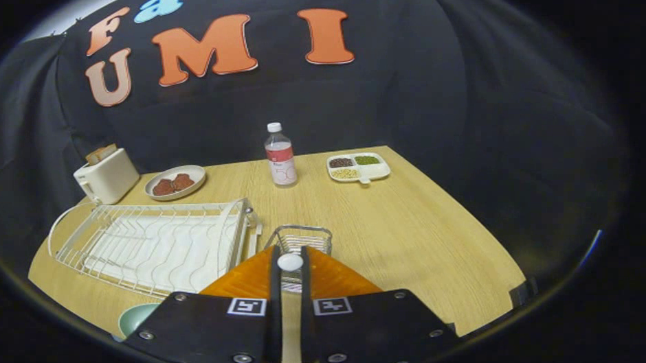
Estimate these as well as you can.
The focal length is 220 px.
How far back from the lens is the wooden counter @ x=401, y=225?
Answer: about 0.396 meters
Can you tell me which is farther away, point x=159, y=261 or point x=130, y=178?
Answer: point x=130, y=178
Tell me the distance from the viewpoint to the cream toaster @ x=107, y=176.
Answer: about 0.425 meters
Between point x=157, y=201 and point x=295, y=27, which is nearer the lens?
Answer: point x=157, y=201
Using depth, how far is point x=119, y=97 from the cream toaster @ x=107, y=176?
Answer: about 0.440 meters
